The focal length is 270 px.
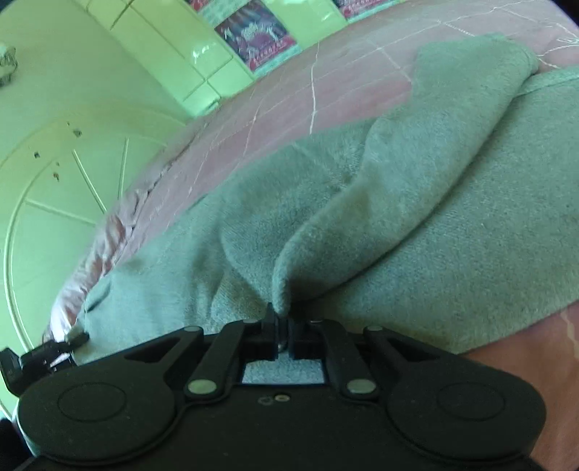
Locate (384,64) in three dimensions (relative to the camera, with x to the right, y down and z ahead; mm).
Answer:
(160, -294, 340)

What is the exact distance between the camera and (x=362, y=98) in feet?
1.007

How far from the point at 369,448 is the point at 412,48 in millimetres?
502

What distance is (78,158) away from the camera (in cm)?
99.1

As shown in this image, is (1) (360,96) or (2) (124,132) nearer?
(1) (360,96)

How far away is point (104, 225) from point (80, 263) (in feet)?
0.524

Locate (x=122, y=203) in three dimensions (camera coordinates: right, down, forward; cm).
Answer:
(-60.0, -16.6, 86.6)

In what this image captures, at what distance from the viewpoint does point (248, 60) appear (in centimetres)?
154.3

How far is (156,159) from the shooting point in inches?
42.37

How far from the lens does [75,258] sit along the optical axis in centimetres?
89.7

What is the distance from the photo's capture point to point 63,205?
2.924 ft

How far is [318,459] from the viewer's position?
38 mm

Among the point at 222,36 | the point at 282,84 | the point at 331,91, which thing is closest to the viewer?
the point at 331,91

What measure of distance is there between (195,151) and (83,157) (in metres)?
0.788

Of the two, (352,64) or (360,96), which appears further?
(352,64)

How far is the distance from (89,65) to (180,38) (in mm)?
673

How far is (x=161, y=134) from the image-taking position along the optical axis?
1516mm

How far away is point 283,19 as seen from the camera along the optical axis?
130.0 cm

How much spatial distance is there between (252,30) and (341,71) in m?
1.490

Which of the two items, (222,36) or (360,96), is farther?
(222,36)

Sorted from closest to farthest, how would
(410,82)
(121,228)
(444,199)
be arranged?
(444,199)
(410,82)
(121,228)

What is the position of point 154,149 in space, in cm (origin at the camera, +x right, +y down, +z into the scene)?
(-78.6, -59.5, 143.4)

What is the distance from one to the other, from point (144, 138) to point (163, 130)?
0.189 metres
